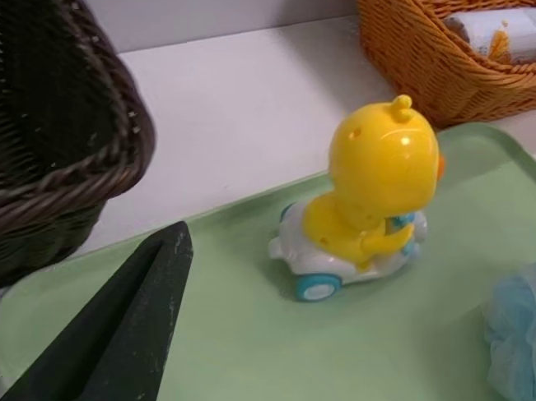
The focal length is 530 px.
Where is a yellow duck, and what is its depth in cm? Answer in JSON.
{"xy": [387, 163], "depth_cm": 23.3}
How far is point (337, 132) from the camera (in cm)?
24.4
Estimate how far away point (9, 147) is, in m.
0.309
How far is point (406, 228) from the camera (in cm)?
28.7
